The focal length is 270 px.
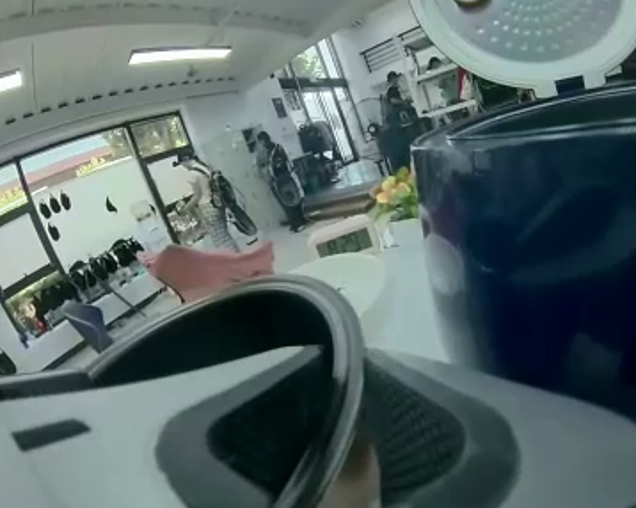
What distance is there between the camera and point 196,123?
12.530ft

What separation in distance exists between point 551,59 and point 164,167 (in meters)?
4.585

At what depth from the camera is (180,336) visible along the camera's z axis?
0.583ft

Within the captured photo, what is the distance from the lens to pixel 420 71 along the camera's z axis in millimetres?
2702

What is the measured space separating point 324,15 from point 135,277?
442.8cm

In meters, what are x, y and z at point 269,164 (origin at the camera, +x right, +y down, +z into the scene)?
(-0.735, -1.305, 3.786)

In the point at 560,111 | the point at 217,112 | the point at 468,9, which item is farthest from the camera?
the point at 217,112

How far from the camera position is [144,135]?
3.508m

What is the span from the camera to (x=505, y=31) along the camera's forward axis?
184 millimetres

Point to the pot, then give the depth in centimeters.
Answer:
(238,324), 17.3 centimeters

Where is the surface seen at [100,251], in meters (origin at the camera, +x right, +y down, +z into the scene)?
(-2.972, 0.034, 3.184)

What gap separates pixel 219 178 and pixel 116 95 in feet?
7.200

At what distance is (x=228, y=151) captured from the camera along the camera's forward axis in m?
3.989

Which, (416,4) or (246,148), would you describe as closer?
(416,4)

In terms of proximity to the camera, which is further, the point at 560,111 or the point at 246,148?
the point at 246,148

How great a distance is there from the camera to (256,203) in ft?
14.207

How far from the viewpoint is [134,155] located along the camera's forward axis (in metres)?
3.424

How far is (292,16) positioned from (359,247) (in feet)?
12.618
